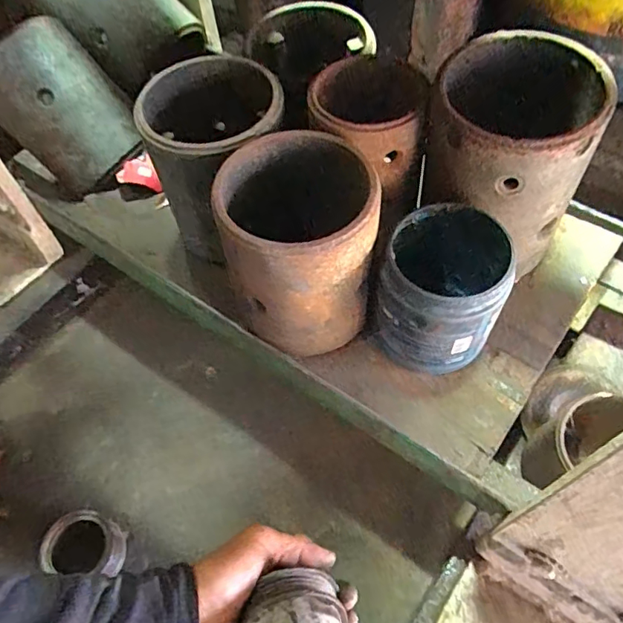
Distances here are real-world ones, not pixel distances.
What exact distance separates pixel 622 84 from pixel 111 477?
0.709m

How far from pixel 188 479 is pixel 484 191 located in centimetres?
37.1

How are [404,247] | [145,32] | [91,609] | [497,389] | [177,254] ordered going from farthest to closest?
[145,32] → [177,254] → [404,247] → [497,389] → [91,609]

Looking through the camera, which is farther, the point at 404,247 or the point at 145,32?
the point at 145,32

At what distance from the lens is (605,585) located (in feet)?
0.982

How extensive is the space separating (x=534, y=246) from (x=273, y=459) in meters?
0.307

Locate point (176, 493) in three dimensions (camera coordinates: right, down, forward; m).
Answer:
(-0.131, 0.178, 0.495)

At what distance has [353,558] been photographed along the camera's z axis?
0.448 m

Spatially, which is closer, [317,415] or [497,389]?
[497,389]

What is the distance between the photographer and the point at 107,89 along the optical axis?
544 mm

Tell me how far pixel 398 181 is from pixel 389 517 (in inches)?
11.92

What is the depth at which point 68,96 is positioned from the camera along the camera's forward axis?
519 millimetres

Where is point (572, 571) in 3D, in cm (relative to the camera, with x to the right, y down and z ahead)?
(16.6, 16.6, 31.6)

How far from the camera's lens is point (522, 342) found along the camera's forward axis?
426mm

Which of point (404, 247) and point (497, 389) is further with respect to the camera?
point (404, 247)

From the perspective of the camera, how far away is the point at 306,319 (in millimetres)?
381

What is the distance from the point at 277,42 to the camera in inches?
19.50

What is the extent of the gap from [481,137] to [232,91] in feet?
0.696

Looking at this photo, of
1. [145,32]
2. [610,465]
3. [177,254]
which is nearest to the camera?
[610,465]

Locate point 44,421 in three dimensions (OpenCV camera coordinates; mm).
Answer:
(-285, 120, 556)

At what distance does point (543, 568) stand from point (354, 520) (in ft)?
0.626

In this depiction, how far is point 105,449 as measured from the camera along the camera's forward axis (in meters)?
0.528

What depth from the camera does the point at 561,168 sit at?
0.347 metres
